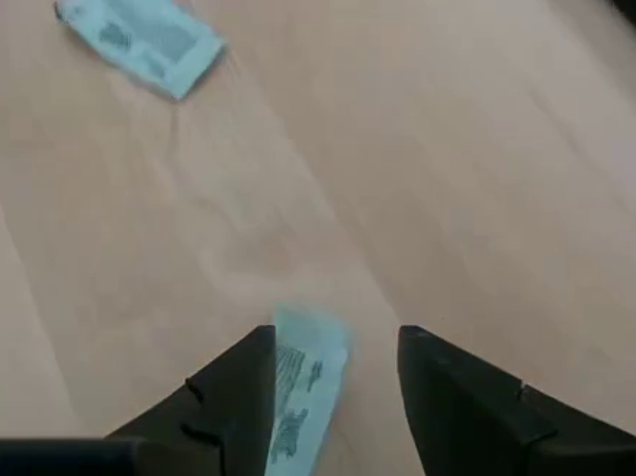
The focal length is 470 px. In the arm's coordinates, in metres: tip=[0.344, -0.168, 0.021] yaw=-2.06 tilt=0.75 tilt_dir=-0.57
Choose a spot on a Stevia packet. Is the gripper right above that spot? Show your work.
Stevia packet: pixel (299, 391)
Spot straight below the gripper: (317, 363)
Error right in the image ≈ -0.005 m
Error up in the image ≈ -0.007 m
Image right, in the arm's axes = (cos(yaw), sin(yaw)) = (cos(-2.06), sin(-2.06)) = (-0.470, -0.883)
Image up, in the arm's axes = (-sin(yaw), cos(yaw)) = (0.883, -0.470)
Move = error right × image right + error up × image up = -0.005 × (-0.470, -0.883) + (-0.007) × (0.883, -0.470) = (-0.004, 0.008) m
Target = tip + move = (0.344, -0.168) + (-0.004, 0.008) = (0.340, -0.160) m
Length of the move = √((-0.004)² + 0.008²) = 0.009 m
Lined up (within 0.02 m)? 0.009 < 0.02, so yes
